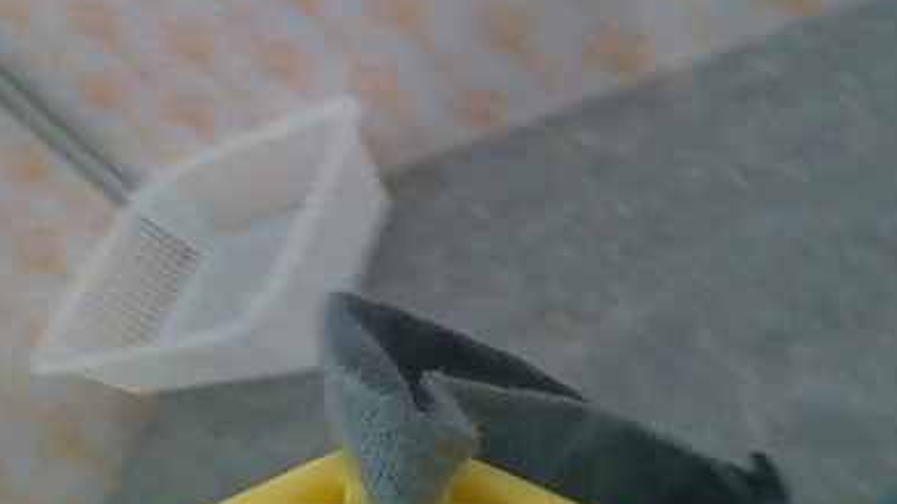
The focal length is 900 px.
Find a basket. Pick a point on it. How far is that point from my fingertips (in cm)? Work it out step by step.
Where the fingertips would meet: at (411, 494), depth ≈ 9.3 cm
Basket: at (217, 265), depth ≈ 98.7 cm
Ahead = object depth - fingertip depth = 98.7 - 9.3 = 89.4 cm
Right of the fingertips ≈ -20.9 cm
Down from the fingertips ≈ 8.5 cm
Straight-line distance = √(ahead² + right² + down²) = √(89.4² + (-20.9)² + 8.5²) = 92.2 cm
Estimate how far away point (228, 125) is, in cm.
92.3
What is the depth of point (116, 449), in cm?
86.4
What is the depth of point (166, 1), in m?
0.82
